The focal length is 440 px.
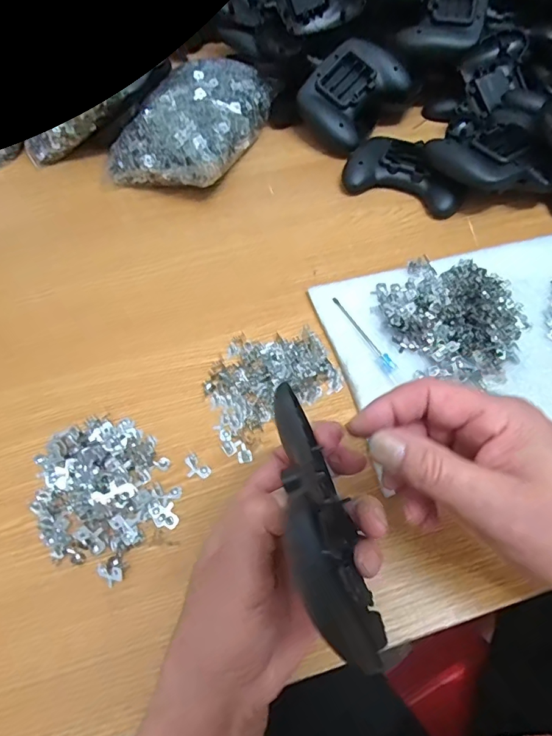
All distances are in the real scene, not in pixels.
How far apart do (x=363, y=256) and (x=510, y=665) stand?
426 mm

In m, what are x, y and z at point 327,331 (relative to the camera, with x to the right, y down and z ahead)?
(0.043, -0.030, 0.371)

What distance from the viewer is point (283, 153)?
19.91 inches

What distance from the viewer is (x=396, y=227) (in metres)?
0.443

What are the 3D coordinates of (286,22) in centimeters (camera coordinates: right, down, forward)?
(1.2, -40.2, 51.4)

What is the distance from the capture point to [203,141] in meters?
0.430

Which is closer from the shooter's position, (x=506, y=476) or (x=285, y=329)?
(x=506, y=476)

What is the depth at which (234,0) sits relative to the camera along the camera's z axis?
55.6cm

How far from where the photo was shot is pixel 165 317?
390 mm

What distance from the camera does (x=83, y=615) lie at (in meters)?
0.280

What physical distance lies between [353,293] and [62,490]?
0.276m

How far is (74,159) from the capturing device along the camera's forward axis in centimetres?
50.6

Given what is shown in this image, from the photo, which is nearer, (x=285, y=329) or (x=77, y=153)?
(x=285, y=329)

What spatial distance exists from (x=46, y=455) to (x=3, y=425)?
0.052m

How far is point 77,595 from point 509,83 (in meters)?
0.656

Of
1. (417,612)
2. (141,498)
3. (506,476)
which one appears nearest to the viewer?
(506,476)

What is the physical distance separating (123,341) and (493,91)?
0.488 m

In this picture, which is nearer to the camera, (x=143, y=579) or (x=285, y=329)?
(x=143, y=579)

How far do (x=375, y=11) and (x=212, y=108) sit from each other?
0.771 ft

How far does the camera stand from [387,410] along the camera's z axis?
0.744ft

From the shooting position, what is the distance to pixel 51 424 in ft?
1.126

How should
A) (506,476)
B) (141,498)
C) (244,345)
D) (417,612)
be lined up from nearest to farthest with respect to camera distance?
(506,476)
(417,612)
(141,498)
(244,345)

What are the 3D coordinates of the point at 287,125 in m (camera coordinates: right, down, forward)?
(0.014, -0.291, 0.530)
